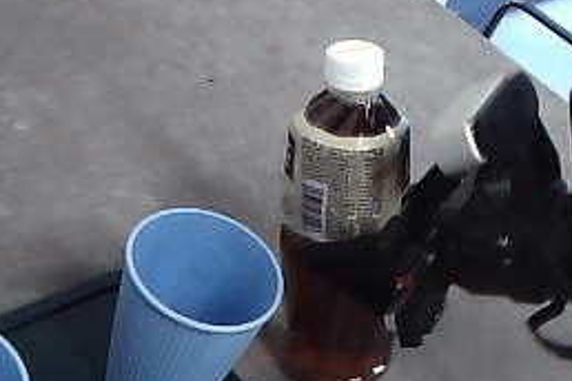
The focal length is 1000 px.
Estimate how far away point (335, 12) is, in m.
1.019
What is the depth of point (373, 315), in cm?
58.6
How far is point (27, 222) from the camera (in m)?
0.659
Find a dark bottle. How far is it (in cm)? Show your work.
Pixel: (349, 142)
Endpoints: (285, 210), (389, 218)
Apparent size = √((389 - 285)² + (218 - 210)²) = 104 px
True size ≈ 5.8 cm
Depth = focal length · true size / apparent size = 1000 · 5.8 / 104 = 55.8 cm
